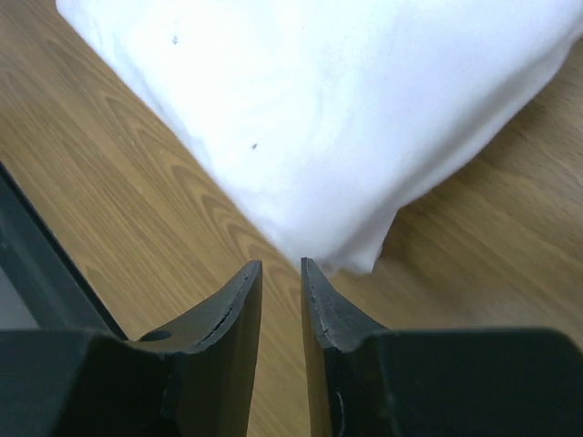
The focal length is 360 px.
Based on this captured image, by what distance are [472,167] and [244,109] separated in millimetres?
108

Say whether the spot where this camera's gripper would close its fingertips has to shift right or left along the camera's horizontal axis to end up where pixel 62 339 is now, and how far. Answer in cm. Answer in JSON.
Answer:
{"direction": "left", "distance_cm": 1.7}

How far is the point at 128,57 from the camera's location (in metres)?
0.209

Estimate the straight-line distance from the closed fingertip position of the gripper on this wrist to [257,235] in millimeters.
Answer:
86

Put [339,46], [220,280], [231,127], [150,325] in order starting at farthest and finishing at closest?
1. [150,325]
2. [220,280]
3. [231,127]
4. [339,46]

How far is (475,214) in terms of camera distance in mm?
162

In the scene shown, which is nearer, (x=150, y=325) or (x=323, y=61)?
(x=323, y=61)

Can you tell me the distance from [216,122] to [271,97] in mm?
33

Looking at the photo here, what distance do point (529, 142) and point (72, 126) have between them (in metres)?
0.352

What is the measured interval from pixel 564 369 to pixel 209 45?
0.188 meters

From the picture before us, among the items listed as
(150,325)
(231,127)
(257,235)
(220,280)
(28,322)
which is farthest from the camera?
(28,322)

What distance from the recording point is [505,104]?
0.125 meters

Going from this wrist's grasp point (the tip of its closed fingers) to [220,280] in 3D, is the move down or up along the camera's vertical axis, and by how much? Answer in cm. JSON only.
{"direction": "down", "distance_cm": 2.4}

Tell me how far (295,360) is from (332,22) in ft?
0.642

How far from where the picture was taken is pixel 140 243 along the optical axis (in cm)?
30.3

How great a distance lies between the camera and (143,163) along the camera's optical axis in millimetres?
281

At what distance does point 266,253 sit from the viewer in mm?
232

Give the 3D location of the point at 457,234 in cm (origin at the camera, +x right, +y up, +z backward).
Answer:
(7.7, -0.6, -16.8)

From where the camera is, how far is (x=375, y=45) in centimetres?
13.9

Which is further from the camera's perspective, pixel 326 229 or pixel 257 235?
pixel 257 235

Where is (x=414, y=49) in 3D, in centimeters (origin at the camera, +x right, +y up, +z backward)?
(4.4, 6.3, -13.1)

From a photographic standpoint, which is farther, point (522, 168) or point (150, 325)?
point (150, 325)

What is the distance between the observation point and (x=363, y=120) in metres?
0.143

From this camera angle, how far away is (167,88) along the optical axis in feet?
0.635

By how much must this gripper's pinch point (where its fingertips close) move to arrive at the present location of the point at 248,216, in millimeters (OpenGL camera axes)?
(-17, 22, -32)

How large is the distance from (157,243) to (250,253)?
98 millimetres

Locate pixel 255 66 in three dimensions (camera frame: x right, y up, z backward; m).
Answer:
(-0.018, 0.072, -0.167)
